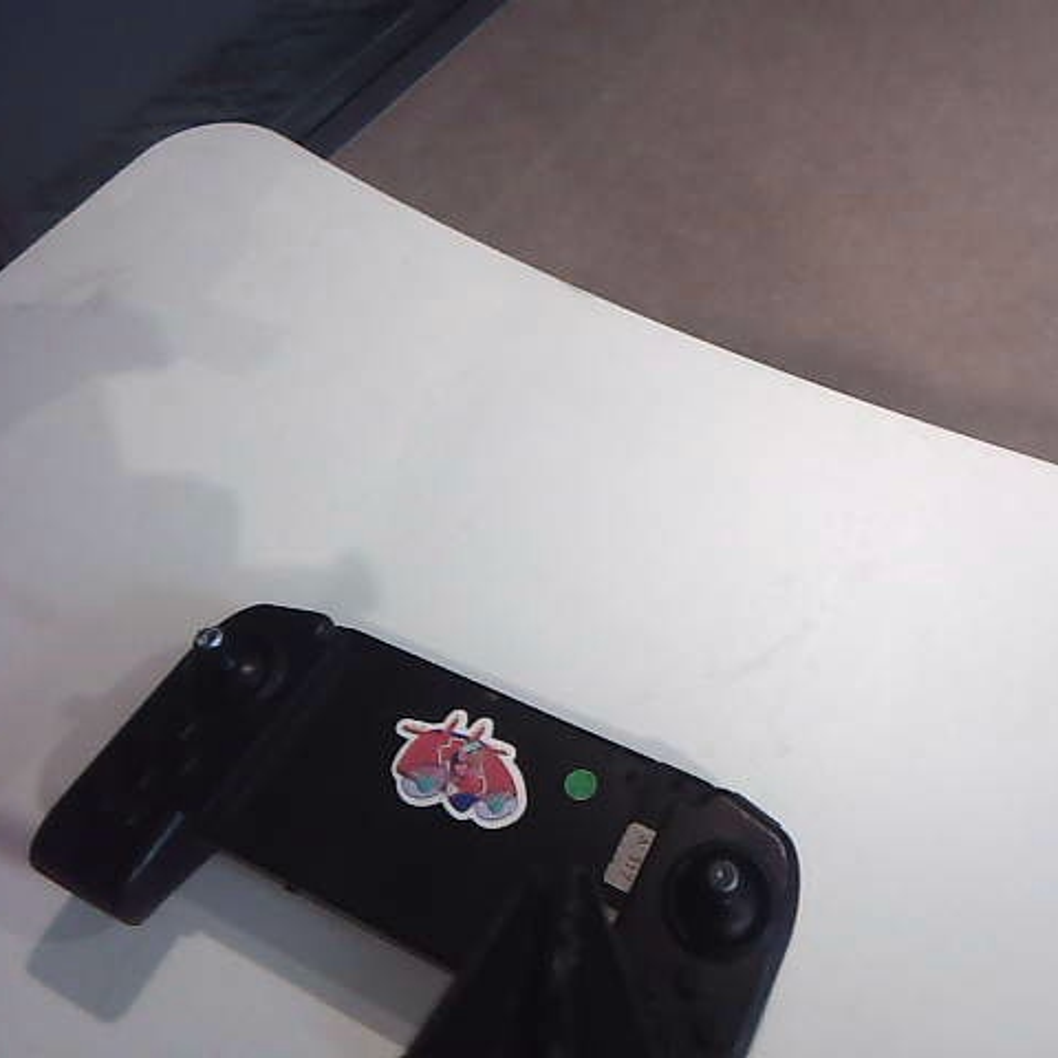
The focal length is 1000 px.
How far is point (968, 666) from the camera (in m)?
0.353
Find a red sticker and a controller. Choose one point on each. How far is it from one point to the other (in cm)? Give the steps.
Red sticker: pixel (461, 765), depth ~ 31.4 cm
Controller: pixel (413, 818), depth ~ 30.5 cm
Offset in the image plane ~ 1.9 cm
Depth offset = 31.4 - 30.5 = 0.9 cm
Total distance = sqrt(offset in the image plane**2 + depth offset**2) = sqrt(1.9**2 + 0.9**2) = 2.1 cm
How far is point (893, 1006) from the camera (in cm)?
29.9
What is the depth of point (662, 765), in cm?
31.1
